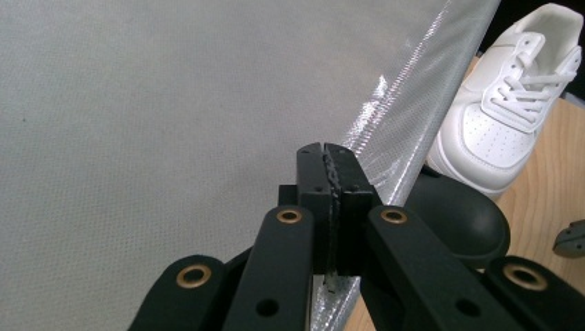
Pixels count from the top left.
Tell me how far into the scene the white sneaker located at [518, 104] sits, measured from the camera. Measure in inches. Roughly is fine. 12 inches
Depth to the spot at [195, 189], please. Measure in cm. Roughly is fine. 14 centimeters
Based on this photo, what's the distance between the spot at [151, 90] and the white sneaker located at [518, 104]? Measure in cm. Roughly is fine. 35 centimeters
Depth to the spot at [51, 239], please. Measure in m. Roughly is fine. 0.13 meters
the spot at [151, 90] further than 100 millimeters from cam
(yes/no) yes
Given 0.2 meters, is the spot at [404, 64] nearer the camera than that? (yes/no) yes
